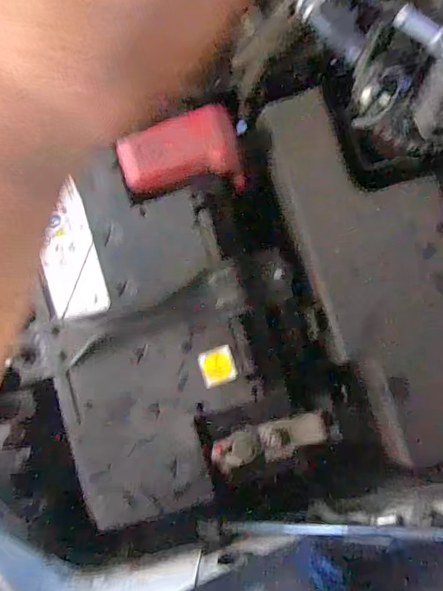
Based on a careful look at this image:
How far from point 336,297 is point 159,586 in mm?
232

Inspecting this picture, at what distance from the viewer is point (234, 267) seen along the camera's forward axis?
1.000 ft

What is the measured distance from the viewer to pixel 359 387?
30.4 cm

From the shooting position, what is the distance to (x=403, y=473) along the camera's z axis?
0.934ft

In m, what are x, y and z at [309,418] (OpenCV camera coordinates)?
(0.063, 0.088, 0.302)

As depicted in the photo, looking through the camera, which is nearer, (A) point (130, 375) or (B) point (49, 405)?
(A) point (130, 375)

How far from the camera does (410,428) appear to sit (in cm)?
29.2

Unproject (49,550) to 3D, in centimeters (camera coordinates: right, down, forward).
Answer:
(-12.4, 18.4, 30.5)

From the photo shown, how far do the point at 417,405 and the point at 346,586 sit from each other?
0.127 meters

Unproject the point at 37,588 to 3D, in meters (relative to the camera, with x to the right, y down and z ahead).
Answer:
(-0.126, 0.201, 0.290)

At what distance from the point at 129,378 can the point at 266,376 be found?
0.099m

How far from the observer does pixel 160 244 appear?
12.25 inches

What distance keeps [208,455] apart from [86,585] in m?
0.121

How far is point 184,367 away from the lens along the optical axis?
0.303 meters

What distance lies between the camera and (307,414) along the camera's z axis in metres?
0.303

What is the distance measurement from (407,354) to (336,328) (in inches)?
2.04

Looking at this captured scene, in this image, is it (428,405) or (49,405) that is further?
(49,405)

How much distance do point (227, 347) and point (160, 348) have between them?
4.9cm

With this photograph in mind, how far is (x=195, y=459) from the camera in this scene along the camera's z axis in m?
0.302

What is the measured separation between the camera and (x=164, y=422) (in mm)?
305

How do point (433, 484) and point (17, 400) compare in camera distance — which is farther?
point (17, 400)
